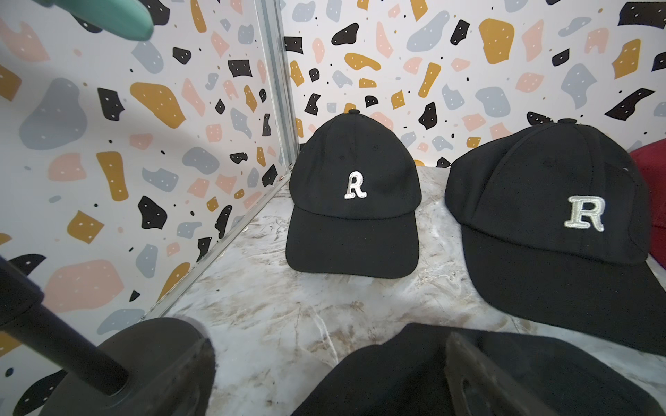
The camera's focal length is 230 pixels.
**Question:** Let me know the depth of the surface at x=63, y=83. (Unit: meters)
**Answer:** approx. 0.205 meters

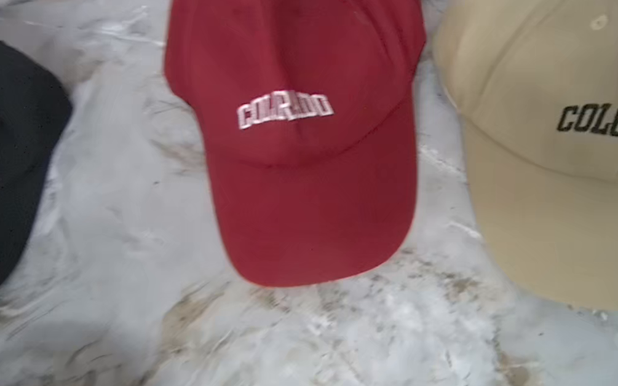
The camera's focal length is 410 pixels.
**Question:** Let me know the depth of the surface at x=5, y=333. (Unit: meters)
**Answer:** approx. 0.354 meters

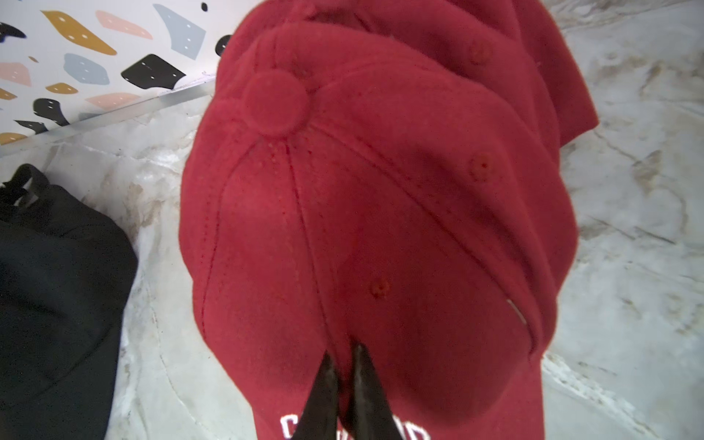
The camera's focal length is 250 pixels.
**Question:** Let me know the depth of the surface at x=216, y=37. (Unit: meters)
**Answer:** approx. 0.208 meters

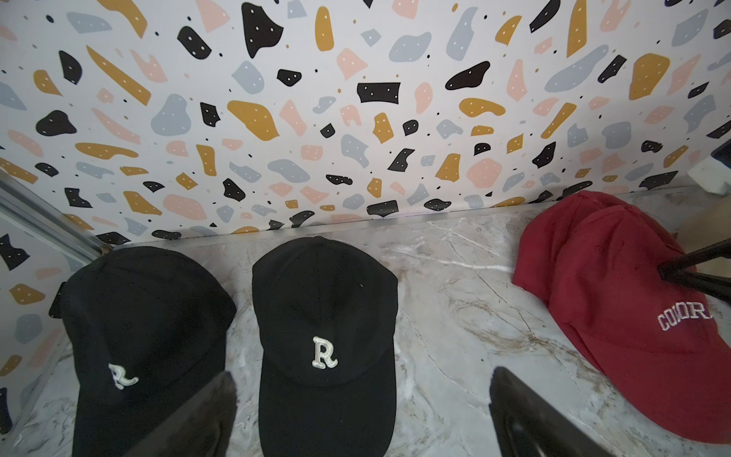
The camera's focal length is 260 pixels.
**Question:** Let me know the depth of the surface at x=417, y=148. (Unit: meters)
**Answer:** approx. 0.369 meters

